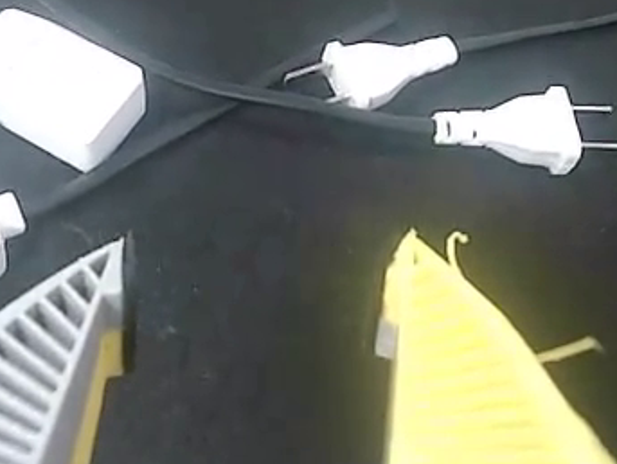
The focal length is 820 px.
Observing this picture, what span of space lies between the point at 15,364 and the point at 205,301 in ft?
0.374

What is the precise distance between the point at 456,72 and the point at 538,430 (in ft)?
0.584

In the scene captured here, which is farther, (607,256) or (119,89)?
(607,256)

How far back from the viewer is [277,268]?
8.55 inches

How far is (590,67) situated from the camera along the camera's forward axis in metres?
0.260

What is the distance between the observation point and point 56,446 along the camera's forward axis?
0.290 ft

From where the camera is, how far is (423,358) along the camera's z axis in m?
0.099

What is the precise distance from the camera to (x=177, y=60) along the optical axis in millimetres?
240

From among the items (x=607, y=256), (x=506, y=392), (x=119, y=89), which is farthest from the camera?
(x=607, y=256)

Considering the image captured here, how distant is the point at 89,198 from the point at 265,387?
68 millimetres

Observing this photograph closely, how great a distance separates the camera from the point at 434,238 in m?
0.227

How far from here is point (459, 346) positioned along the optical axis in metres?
0.101

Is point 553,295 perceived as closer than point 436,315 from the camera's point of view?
No

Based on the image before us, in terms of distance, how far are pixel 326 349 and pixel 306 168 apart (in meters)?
0.052

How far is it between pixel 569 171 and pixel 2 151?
15.8 centimetres

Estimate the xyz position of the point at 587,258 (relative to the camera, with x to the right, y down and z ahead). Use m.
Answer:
(0.073, 0.006, 0.231)

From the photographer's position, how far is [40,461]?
82 millimetres

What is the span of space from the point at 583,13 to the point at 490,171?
0.071m

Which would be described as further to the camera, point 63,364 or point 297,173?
point 297,173

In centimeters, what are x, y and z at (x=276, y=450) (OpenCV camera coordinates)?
(-0.8, 5.1, 19.8)

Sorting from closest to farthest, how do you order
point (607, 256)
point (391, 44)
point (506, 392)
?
point (506, 392)
point (607, 256)
point (391, 44)

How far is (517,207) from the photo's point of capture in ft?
0.771

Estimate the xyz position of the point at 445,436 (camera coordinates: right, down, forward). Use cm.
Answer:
(1.4, 2.1, 8.9)
